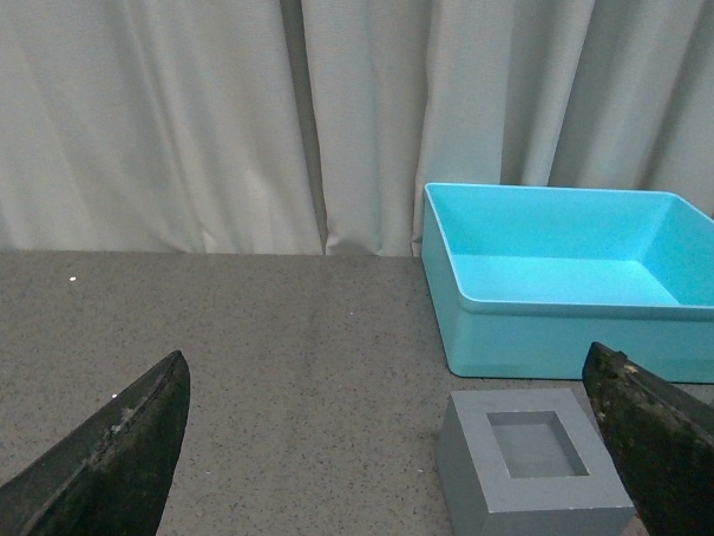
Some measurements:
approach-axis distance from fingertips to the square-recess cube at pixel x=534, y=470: 12.4 cm
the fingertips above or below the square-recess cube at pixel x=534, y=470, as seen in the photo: above
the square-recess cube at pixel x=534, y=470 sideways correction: 12.1 cm right
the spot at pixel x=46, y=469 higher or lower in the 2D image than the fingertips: lower
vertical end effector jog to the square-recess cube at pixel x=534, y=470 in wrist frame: 19.8 cm down
